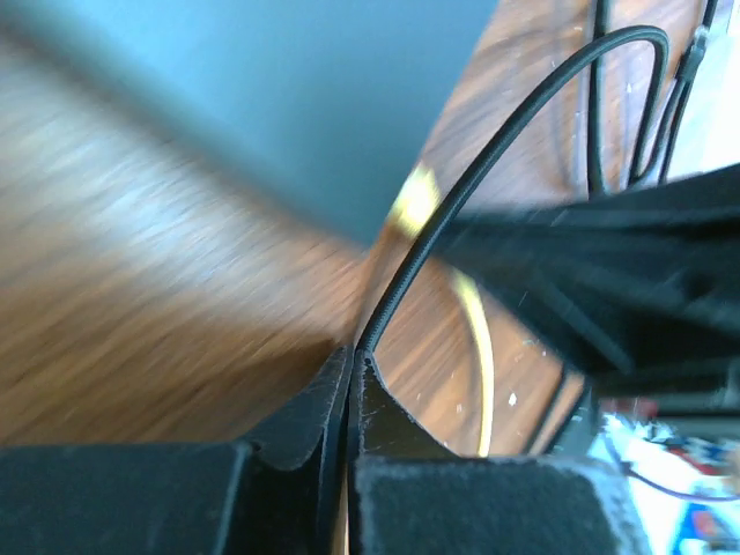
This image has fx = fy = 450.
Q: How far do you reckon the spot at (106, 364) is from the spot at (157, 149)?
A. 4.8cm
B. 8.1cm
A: A. 4.8cm
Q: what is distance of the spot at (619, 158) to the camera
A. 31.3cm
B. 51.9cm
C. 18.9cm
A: A. 31.3cm
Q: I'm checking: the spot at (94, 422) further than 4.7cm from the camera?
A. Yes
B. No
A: A. Yes
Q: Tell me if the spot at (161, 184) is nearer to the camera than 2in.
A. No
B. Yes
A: A. No
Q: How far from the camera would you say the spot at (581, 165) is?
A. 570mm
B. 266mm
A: B. 266mm
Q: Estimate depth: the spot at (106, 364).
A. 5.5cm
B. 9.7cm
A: B. 9.7cm
